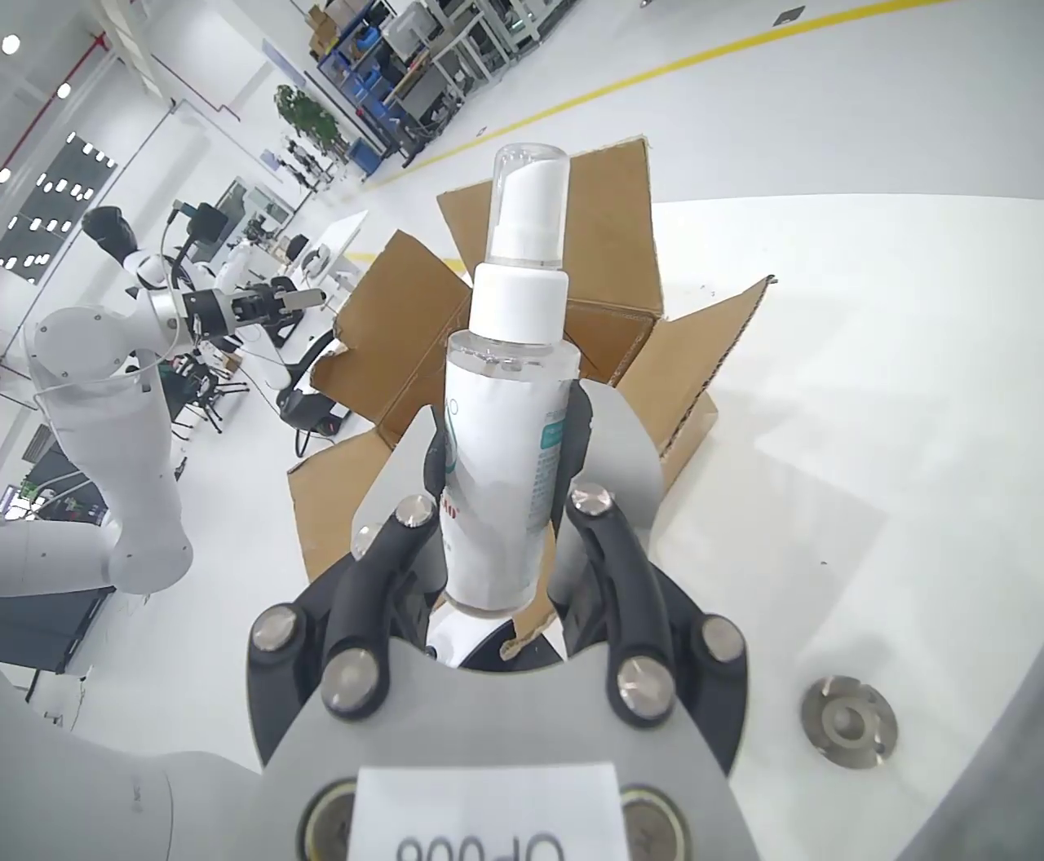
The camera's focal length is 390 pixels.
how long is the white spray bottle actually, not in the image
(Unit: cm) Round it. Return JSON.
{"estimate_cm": 14}
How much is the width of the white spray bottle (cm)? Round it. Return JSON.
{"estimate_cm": 4}
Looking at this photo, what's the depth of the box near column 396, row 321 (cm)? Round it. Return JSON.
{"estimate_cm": 50}
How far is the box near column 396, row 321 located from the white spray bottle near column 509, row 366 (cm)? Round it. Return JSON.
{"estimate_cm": 44}
